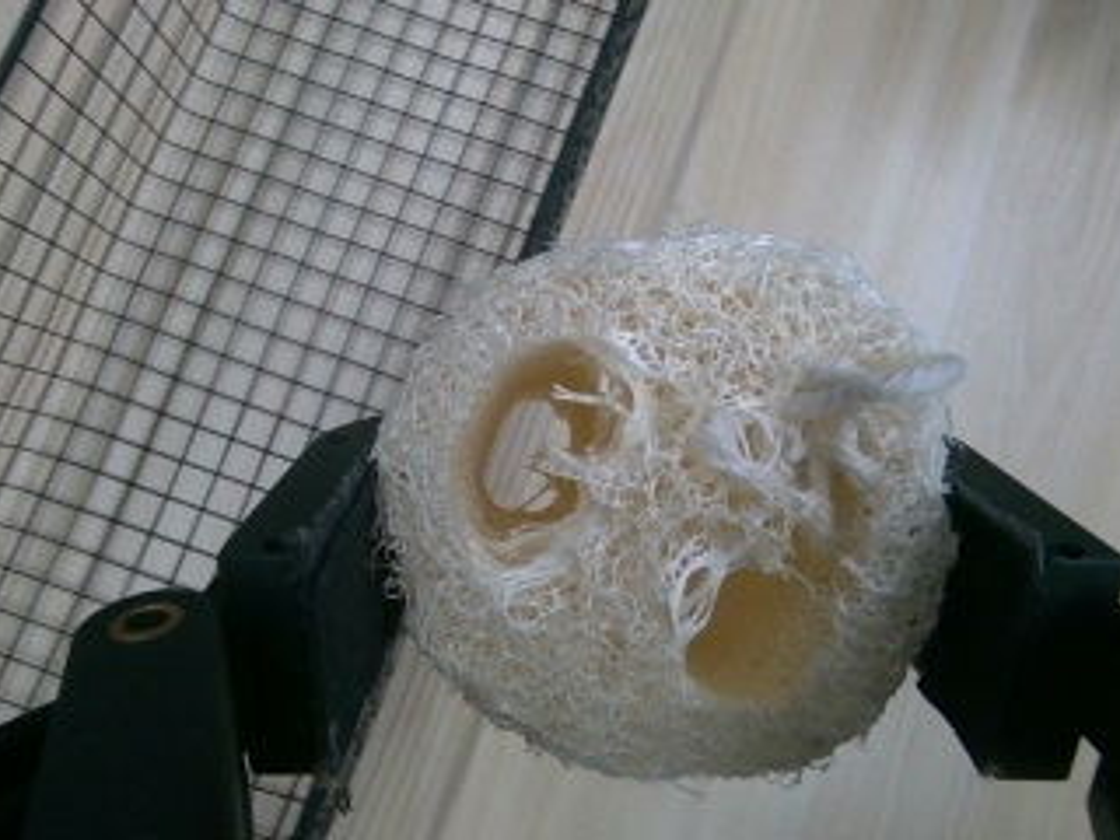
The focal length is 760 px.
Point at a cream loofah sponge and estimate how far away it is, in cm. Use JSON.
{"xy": [670, 509], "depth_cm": 7.6}
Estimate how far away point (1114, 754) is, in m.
0.066
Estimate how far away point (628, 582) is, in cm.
7.7
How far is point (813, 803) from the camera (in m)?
0.252
